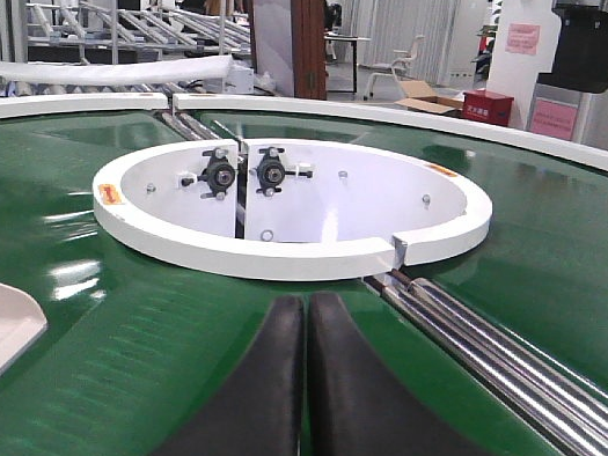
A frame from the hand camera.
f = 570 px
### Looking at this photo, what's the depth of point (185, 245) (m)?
0.685 m

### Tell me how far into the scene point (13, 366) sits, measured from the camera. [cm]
50.8 cm

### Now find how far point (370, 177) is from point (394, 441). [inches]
44.2 in

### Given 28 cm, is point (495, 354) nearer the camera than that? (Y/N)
N

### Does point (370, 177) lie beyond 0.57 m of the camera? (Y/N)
Y

